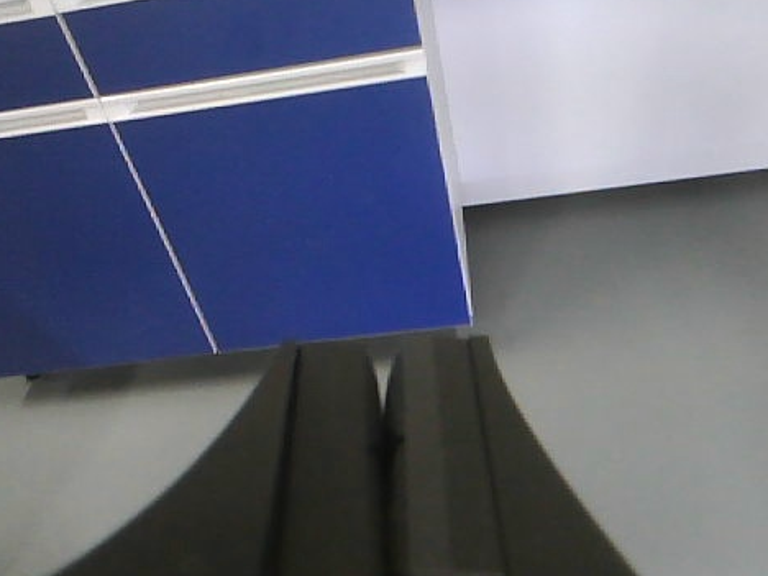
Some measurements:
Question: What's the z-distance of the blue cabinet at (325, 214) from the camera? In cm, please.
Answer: Close to 106.7 centimeters.

